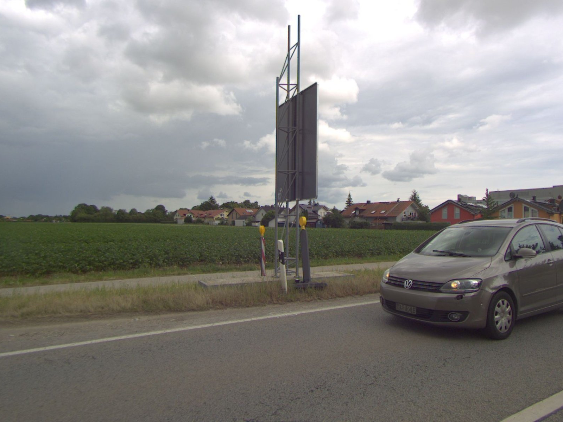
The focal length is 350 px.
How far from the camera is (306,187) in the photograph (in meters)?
7.82

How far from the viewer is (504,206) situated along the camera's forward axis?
5967 centimetres

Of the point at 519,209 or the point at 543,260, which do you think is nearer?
the point at 543,260

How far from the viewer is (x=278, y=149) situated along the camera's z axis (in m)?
9.00

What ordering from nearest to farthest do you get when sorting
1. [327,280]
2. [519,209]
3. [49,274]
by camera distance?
[327,280]
[49,274]
[519,209]

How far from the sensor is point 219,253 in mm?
14517

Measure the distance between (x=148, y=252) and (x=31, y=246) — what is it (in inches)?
167

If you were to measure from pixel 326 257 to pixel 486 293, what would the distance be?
10587mm

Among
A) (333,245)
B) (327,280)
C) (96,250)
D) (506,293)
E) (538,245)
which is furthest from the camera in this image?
(333,245)

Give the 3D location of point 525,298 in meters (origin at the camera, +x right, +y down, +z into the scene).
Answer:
(3.50, 1.20, 4.91)

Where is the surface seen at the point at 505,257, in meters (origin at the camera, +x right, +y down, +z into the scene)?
(3.27, 0.65, 5.02)

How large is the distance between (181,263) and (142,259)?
135cm

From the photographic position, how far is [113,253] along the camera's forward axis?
38.6 feet

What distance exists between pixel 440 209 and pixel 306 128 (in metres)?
68.4

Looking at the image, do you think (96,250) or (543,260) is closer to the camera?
(543,260)

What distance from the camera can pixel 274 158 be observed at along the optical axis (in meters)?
9.33

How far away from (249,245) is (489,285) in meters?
11.1

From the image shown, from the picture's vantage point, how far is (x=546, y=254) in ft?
17.3

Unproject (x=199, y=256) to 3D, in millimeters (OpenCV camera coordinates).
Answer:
(-3323, 1782, 14158)

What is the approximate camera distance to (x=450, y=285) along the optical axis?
4897mm

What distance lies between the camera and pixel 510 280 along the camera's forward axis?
466 cm

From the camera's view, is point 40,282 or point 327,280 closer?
point 327,280

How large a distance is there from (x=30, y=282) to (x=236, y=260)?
6679 mm
